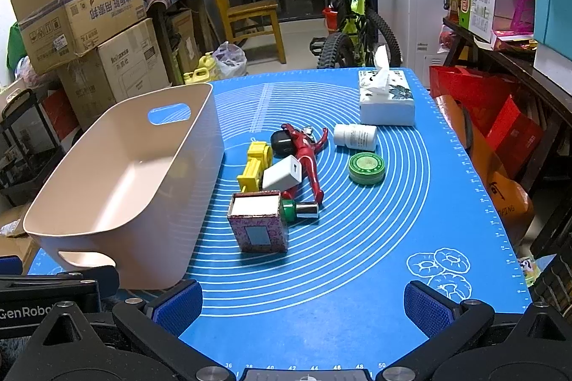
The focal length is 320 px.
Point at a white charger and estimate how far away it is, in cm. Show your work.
Location: (283, 175)
Endpoints: (261, 185), (301, 166)
Apparent size = √((301 - 261)² + (185 - 166)²) = 44 px
Actual size ≈ 5.6 cm
Depth = focal length · actual size / apparent size = 320 · 5.6 / 44 = 40.7 cm
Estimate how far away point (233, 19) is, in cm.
176.9
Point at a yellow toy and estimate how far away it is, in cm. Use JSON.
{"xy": [259, 155], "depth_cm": 41.8}
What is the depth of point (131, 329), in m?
0.07
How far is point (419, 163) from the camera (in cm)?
43.4
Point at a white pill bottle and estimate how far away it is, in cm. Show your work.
Location: (357, 137)
Endpoints: (333, 134), (376, 139)
Apparent size = √((376 - 333)² + (139 - 134)²) = 43 px
Actual size ≈ 6.4 cm
Depth = focal length · actual size / apparent size = 320 · 6.4 / 43 = 47.6 cm
